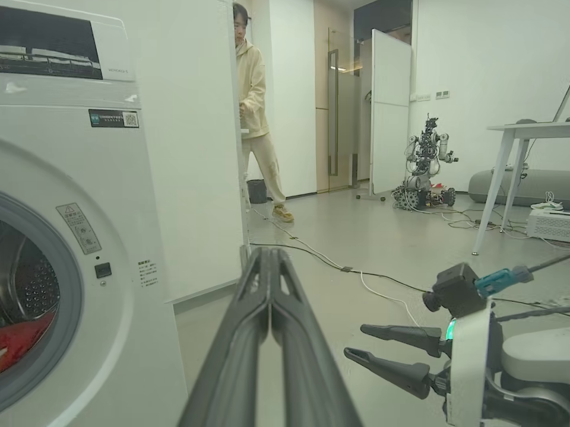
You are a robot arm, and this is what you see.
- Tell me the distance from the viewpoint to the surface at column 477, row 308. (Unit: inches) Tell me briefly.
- About 9in.
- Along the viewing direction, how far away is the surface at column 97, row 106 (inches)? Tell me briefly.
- Approximately 14in.
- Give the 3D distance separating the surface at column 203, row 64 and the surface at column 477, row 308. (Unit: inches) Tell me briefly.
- Approximately 43in.
